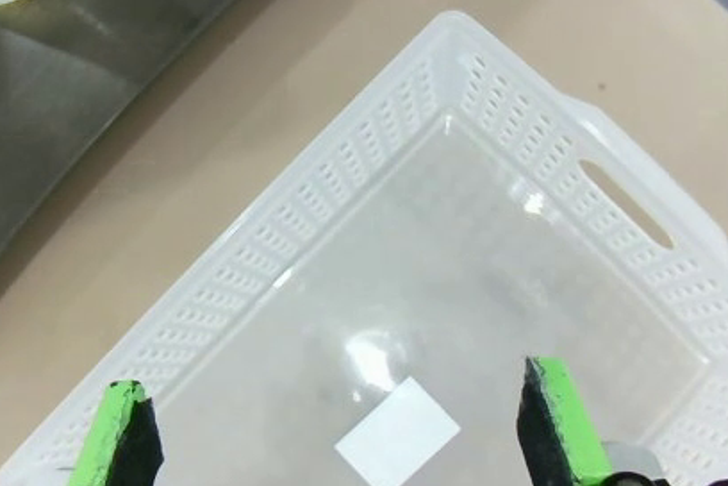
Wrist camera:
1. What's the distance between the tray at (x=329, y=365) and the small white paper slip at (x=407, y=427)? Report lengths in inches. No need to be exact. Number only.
2
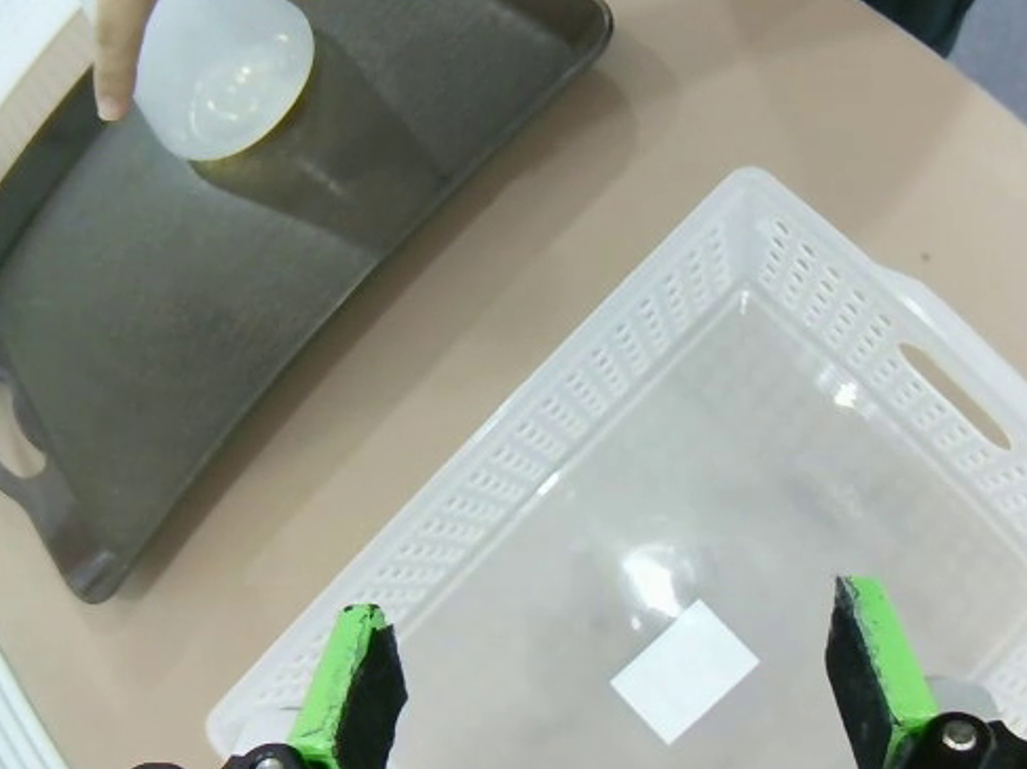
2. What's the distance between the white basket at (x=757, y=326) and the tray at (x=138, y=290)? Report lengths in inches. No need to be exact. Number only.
13
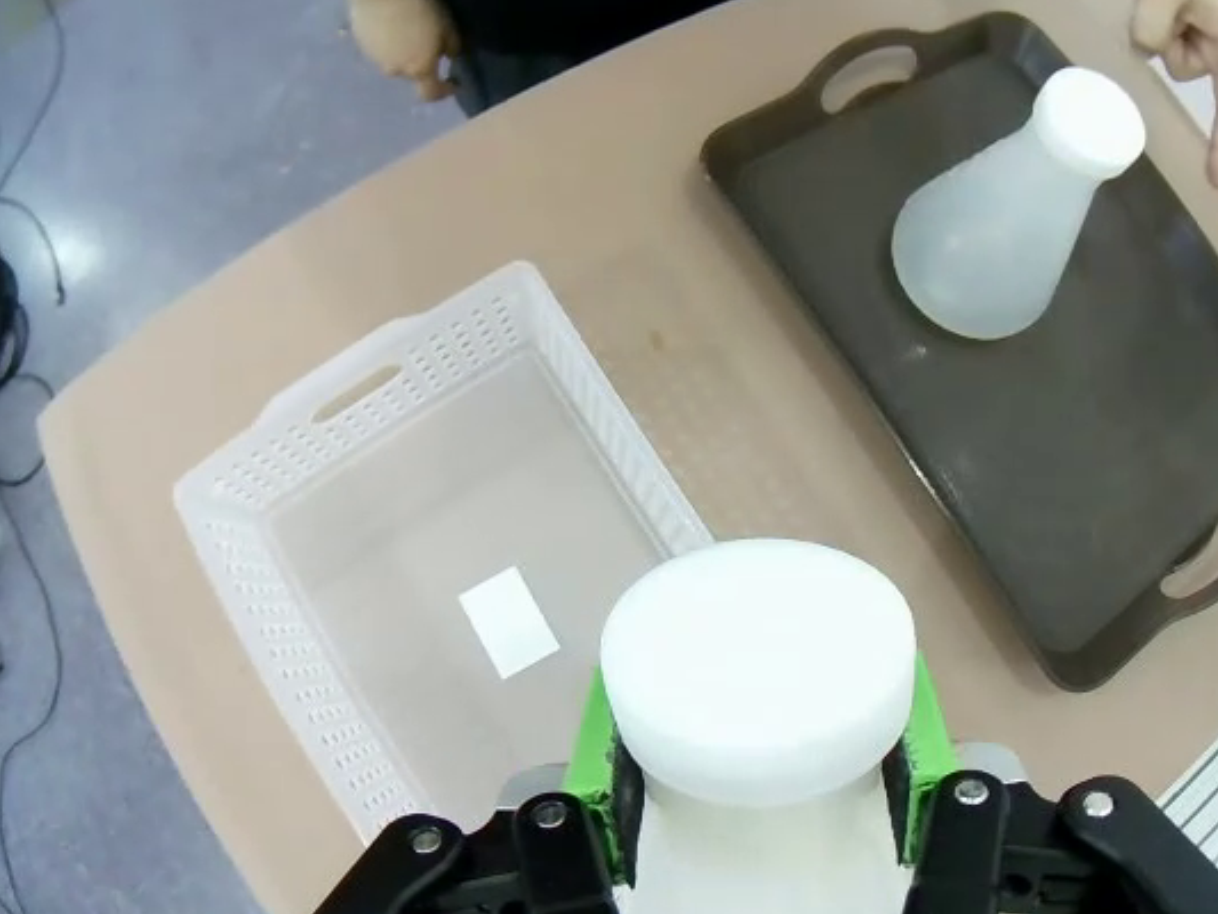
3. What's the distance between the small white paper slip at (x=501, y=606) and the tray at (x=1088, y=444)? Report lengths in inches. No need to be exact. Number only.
14
